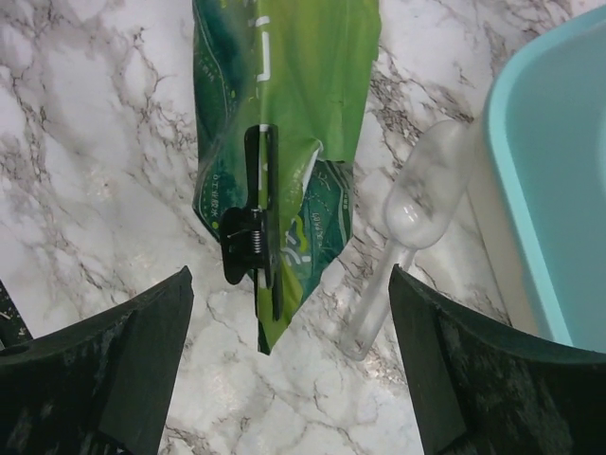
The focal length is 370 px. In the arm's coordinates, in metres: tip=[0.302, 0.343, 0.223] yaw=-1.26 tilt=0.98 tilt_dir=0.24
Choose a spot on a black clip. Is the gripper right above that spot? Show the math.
Black clip: pixel (258, 227)
Where the gripper would land: (285, 276)
Gap right in the picture ≈ -0.013 m
Gap up in the picture ≈ 0.022 m
Picture right, in the arm's axes = (cos(yaw), sin(yaw)) = (cos(-1.26), sin(-1.26)) = (0.306, -0.952)
Picture up, in the arm's axes = (-sin(yaw), cos(yaw)) = (0.952, 0.306)
Move = gap right × picture right + gap up × picture up = -0.013 × (0.306, -0.952) + 0.022 × (0.952, 0.306) = (0.017, 0.019) m
Target = tip + move = (0.302, 0.343) + (0.017, 0.019) = (0.319, 0.362) m
Distance to move = √(0.017² + 0.019²) = 0.025 m
Lined up (within 0.02 m)? 0.025 ≥ 0.02, so no
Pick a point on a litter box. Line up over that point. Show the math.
Litter box: pixel (541, 189)
Where the gripper would land: (285, 276)
Gap right in the picture ≈ 0.184 m
Gap up in the picture ≈ 0.059 m
Picture right, in the arm's axes = (cos(yaw), sin(yaw)) = (cos(-1.26), sin(-1.26)) = (0.306, -0.952)
Picture up, in the arm's axes = (-sin(yaw), cos(yaw)) = (0.952, 0.306)
Move = gap right × picture right + gap up × picture up = 0.184 × (0.306, -0.952) + 0.059 × (0.952, 0.306) = (0.112, -0.157) m
Target = tip + move = (0.302, 0.343) + (0.112, -0.157) = (0.414, 0.186) m
Distance to move = √(0.112² + (-0.157)²) = 0.193 m
Lined up to begin with (within 0.02 m)? 0.193 ≥ 0.02, so no
